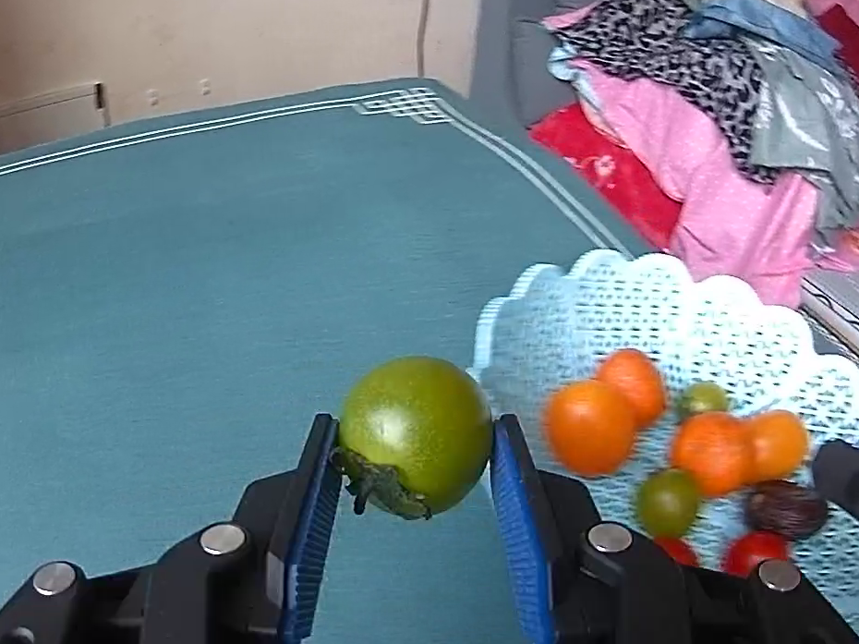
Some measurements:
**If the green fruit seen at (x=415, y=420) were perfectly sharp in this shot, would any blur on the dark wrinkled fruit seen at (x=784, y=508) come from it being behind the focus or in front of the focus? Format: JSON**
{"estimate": "behind the focus"}

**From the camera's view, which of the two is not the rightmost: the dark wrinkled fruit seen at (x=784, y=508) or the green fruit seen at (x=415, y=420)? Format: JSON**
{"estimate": "the green fruit"}

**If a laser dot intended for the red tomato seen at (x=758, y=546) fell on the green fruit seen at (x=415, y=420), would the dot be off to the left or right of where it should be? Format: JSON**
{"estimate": "left"}

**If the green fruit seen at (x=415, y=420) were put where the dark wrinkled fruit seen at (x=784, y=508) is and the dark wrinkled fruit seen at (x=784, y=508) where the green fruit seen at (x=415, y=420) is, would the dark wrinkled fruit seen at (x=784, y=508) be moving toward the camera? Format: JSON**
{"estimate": "yes"}

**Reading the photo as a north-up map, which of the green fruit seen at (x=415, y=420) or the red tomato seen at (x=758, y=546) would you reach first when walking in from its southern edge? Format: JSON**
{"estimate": "the red tomato"}

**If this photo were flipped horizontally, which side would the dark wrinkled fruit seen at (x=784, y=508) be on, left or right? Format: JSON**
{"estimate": "left"}

